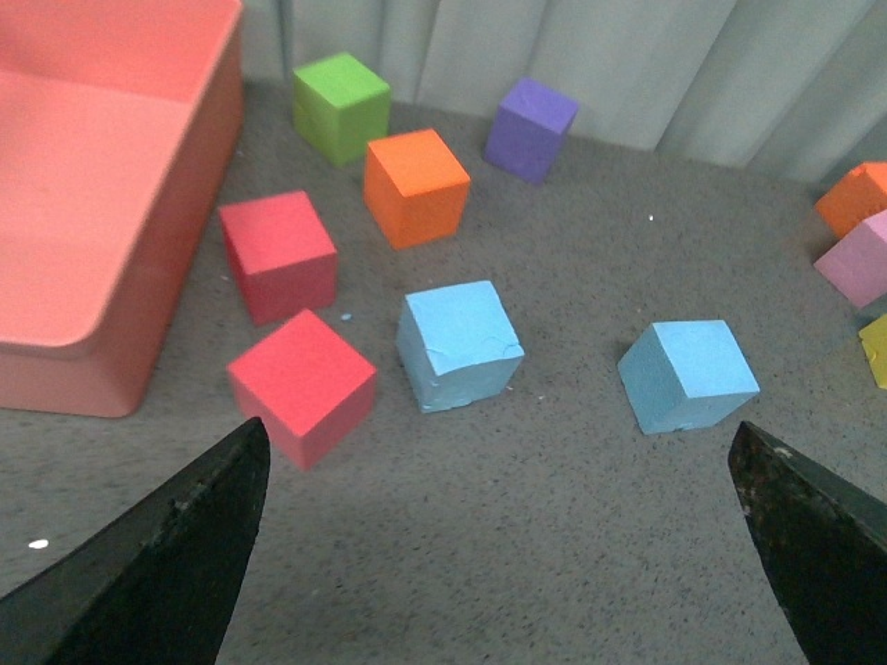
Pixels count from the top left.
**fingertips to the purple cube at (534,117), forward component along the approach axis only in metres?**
0.444 m

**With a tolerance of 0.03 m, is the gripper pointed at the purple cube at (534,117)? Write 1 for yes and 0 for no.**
0

